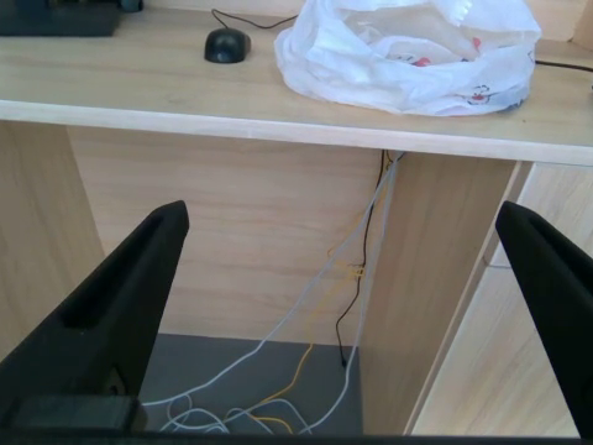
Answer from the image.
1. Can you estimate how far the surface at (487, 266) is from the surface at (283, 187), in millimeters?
approx. 596 mm
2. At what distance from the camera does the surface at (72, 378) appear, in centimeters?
approx. 7.0 cm
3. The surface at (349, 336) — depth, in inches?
approx. 50.1 in
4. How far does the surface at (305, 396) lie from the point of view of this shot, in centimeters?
approx. 119.8 cm
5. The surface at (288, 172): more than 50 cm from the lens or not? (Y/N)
Y
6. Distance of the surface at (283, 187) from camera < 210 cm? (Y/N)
Y
